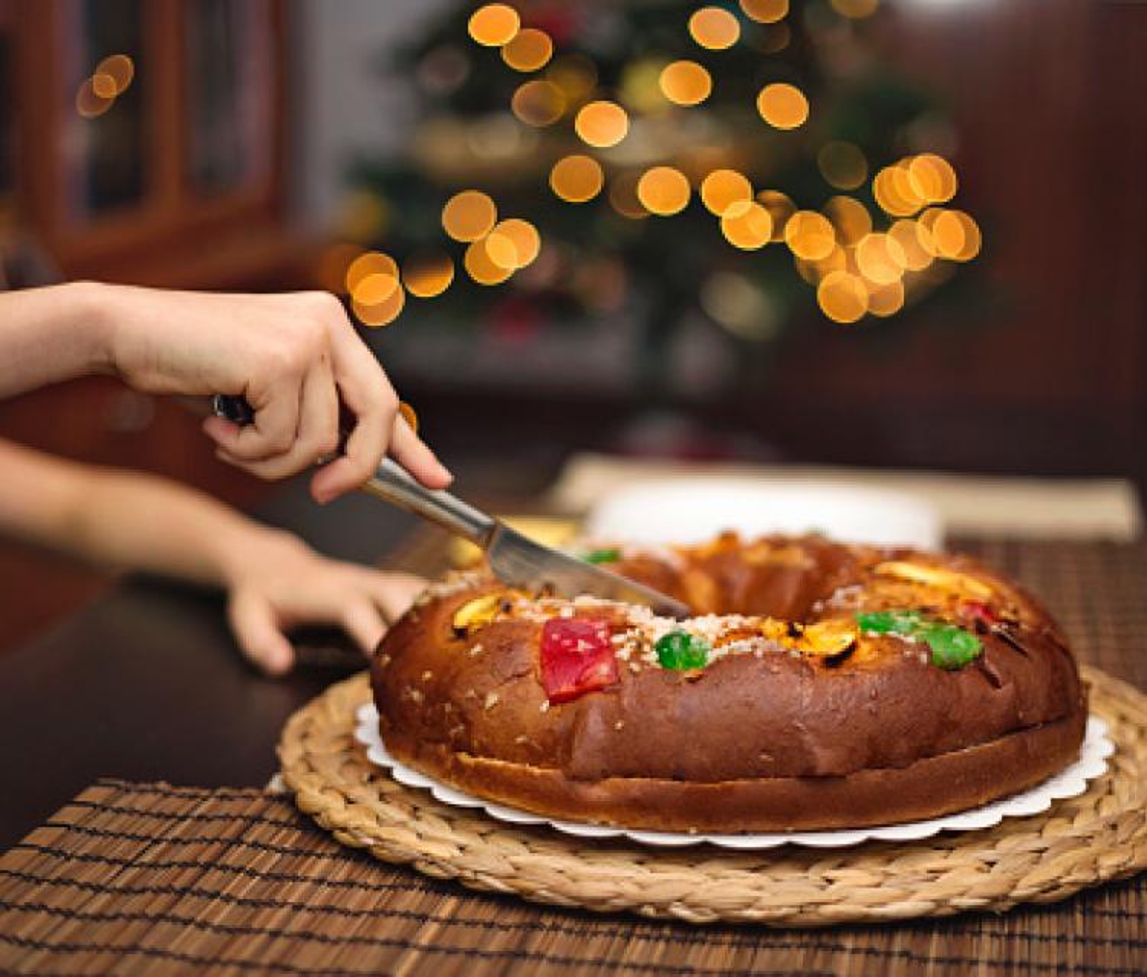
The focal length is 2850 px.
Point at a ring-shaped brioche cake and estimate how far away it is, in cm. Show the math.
Position in the image: (739, 687)
Edge pixels: (378, 693), (1082, 687)
Size in pixels = sqrt((1082 - 378)^2 + (693 - 687)^2) = 704 px
Physical size ≈ 25.7 cm
Depth = focal length * physical size / size in pixels = 2850 * 25.7 / 704 = 104.0 cm
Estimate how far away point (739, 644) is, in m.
1.04
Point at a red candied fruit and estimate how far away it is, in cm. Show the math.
Position in the image: (577, 658)
Edge pixels: (566, 701), (584, 618)
Size in pixels = sqrt((584 - 566)^2 + (701 - 618)^2) = 85 px
Physical size ≈ 3.1 cm
Depth = focal length * physical size / size in pixels = 2850 * 3.1 / 85 = 103.9 cm
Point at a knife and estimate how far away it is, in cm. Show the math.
Position in the image: (494, 537)
Edge pixels: (214, 404), (687, 615)
Size in pixels = sqrt((687 - 214)^2 + (615 - 404)^2) = 518 px
Physical size ≈ 20.8 cm
Depth = focal length * physical size / size in pixels = 2850 * 20.8 / 518 = 114.4 cm
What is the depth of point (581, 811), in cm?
102.0
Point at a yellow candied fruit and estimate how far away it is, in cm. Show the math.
Position in the image: (935, 578)
Edge pixels: (878, 564), (991, 590)
Size in pixels = sqrt((991 - 878)^2 + (590 - 564)^2) = 116 px
Physical size ≈ 4.6 cm
Depth = focal length * physical size / size in pixels = 2850 * 4.6 / 116 = 113.0 cm
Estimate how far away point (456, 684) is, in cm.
106.4
